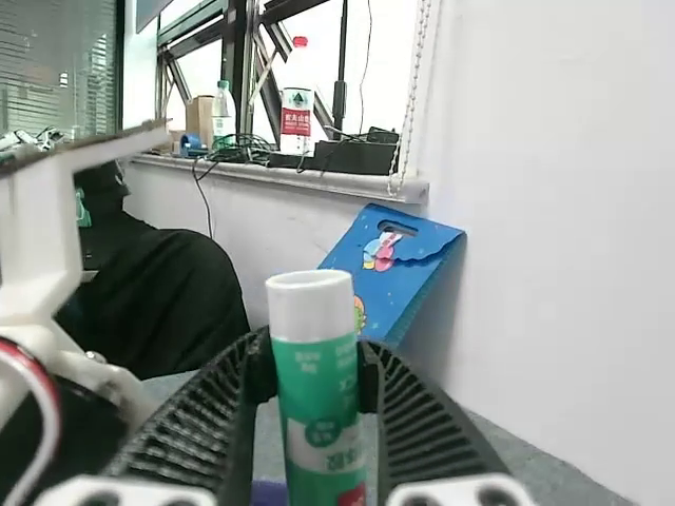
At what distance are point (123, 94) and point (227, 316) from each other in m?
1.958

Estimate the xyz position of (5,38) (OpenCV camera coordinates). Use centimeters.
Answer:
(-150.9, -94.7, 207.1)

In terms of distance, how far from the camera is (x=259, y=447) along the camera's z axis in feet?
1.558

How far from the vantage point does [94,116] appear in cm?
233.3

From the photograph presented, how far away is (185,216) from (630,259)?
1309 mm

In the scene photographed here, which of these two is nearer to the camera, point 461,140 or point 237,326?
point 461,140

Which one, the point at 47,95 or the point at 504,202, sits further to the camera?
the point at 47,95

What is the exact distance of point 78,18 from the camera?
7.225 feet

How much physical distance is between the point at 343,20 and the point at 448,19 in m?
0.515

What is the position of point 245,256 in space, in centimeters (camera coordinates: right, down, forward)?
(-24.7, 0.8, 113.7)

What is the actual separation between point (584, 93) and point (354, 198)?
38.4 centimetres

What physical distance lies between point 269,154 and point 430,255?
1.984 ft

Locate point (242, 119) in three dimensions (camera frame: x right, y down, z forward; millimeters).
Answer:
(-328, -412, 1465)

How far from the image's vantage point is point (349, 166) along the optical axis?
75.7 cm

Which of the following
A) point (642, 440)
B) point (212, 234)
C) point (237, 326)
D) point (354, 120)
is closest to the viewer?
point (642, 440)

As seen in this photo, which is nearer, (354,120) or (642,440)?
(642,440)

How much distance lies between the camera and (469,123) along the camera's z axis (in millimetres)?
570

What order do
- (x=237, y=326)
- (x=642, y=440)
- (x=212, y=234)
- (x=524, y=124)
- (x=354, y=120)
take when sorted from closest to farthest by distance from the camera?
(x=642, y=440), (x=524, y=124), (x=237, y=326), (x=354, y=120), (x=212, y=234)

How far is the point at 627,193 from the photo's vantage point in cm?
43.1

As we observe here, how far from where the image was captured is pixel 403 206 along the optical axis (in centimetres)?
67.0

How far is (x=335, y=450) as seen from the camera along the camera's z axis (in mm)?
119

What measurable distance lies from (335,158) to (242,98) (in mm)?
798

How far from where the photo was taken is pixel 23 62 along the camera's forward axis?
2129 millimetres
